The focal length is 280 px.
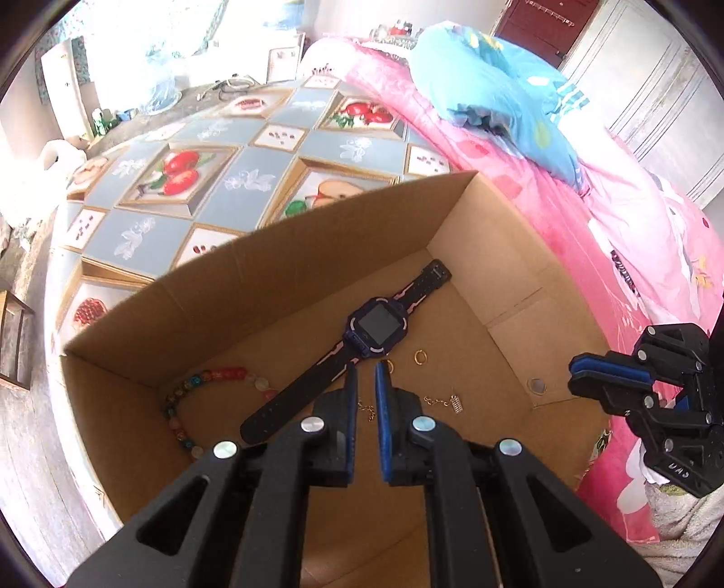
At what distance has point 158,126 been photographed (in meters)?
0.286

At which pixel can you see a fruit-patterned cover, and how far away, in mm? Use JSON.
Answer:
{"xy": [217, 177], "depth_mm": 262}

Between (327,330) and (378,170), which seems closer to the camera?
(327,330)

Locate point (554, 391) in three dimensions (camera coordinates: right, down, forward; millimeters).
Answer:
(178, 80, 203)

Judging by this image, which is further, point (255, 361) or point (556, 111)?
point (556, 111)

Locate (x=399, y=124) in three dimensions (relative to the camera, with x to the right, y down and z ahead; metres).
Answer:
(0.059, -0.281, 0.365)

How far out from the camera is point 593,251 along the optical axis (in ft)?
1.112

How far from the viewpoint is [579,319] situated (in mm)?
163

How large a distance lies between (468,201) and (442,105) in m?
0.256

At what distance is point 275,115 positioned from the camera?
0.333 metres

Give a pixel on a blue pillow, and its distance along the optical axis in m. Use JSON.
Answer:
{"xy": [498, 86], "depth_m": 0.276}

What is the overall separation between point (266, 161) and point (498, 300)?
0.965 feet

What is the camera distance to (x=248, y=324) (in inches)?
7.30

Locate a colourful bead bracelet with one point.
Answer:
[211,376]

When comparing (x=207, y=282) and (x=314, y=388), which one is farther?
(x=314, y=388)

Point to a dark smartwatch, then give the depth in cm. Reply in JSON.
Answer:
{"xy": [376, 324], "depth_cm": 21.7}

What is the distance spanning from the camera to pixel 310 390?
0.190 metres

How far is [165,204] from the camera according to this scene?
0.234 m

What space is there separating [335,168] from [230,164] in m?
0.128

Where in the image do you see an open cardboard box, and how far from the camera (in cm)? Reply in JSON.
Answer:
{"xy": [281, 272], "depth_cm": 15.9}

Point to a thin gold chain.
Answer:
[451,401]

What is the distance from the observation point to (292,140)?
31.0cm

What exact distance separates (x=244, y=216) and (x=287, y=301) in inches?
4.60
